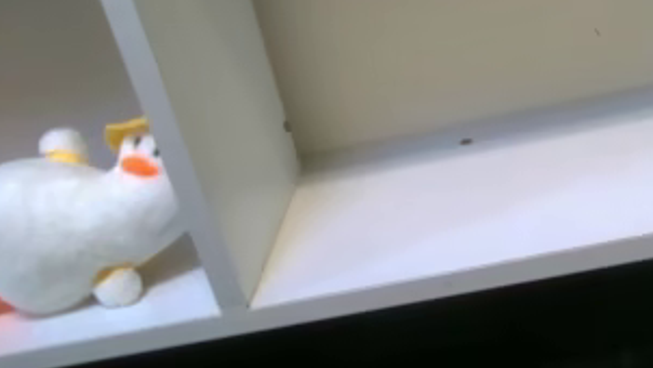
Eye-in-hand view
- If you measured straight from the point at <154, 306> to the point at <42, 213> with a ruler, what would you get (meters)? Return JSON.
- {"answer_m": 0.067}
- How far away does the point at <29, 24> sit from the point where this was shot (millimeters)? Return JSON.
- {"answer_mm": 469}
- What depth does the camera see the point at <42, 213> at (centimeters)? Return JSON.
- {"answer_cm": 35.5}
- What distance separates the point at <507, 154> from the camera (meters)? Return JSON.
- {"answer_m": 0.414}
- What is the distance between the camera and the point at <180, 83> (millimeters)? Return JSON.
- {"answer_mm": 307}
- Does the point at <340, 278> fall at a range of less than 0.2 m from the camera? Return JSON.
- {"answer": false}
